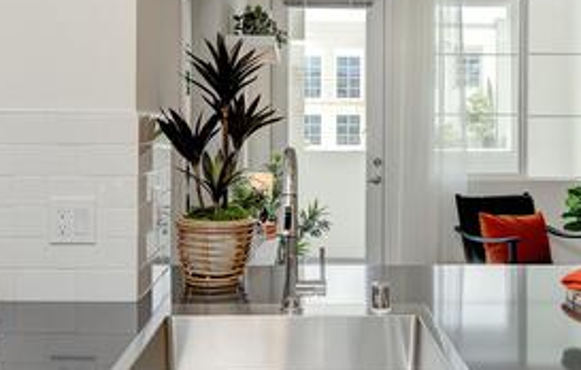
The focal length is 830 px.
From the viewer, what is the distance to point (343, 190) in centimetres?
579

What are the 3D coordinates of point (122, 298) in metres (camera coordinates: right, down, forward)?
(-0.35, 0.24, 1.77)

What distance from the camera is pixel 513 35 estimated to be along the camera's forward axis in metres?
5.78

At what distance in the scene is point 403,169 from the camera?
5.69 metres

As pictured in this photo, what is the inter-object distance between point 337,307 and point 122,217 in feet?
1.60

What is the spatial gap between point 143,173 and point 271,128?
3.84 meters

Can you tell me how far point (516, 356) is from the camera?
1.32m

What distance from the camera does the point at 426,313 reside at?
1.64m

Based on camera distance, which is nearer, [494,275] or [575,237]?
[494,275]

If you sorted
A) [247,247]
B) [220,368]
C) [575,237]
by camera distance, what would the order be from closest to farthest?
[220,368] < [247,247] < [575,237]

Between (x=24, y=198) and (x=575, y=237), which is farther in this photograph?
(x=575, y=237)

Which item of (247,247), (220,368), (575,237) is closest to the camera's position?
(220,368)

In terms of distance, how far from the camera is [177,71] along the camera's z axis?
247cm

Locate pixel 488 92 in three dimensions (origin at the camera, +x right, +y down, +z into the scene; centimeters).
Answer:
(138, -65, 577)

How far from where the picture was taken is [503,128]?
5.80 m

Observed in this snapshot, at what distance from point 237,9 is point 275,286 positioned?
2951 mm

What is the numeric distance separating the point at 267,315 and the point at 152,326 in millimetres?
234

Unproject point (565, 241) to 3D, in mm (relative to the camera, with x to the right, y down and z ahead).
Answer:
(1881, 386, 5664)

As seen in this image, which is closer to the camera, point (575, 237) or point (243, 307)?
point (243, 307)

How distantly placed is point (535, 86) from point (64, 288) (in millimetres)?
4667

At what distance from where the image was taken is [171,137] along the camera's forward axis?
1899mm

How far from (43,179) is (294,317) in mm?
605

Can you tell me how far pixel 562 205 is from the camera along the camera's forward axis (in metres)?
5.79
